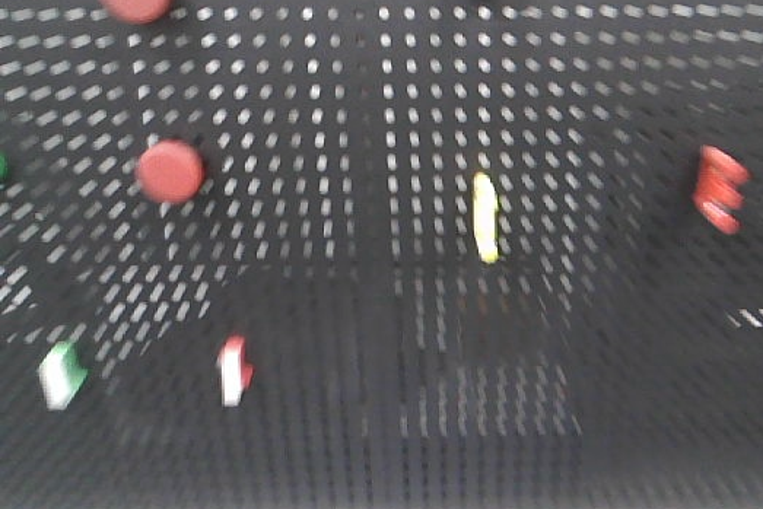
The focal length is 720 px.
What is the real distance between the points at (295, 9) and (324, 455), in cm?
34.2
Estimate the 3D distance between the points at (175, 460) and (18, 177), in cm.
24.9
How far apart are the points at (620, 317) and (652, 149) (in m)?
0.127
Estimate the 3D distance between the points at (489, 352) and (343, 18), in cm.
25.9
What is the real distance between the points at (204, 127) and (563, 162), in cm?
24.1
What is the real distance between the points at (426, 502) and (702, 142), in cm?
36.6
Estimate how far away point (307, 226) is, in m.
0.504
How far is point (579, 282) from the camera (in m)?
0.532
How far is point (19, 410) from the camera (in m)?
0.561
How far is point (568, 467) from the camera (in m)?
0.607
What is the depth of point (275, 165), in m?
0.483
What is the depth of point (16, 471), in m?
0.588
